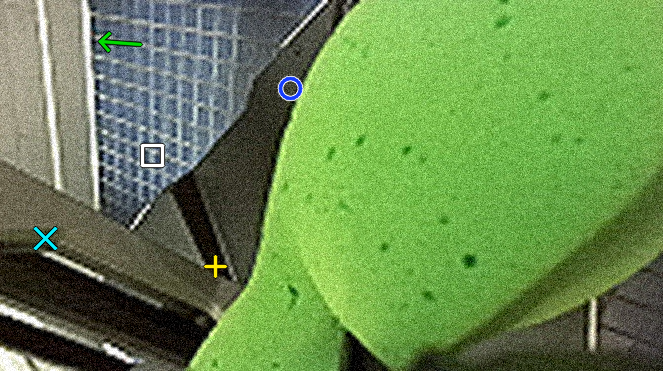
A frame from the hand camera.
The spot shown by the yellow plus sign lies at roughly 478 mm from the camera.
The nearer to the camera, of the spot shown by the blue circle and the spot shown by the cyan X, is the spot shown by the cyan X.
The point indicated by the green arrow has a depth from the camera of 914 mm.
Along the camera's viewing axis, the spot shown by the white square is 918 mm out.
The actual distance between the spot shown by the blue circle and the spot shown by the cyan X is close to 240 mm.
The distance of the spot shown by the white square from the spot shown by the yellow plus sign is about 570 mm.
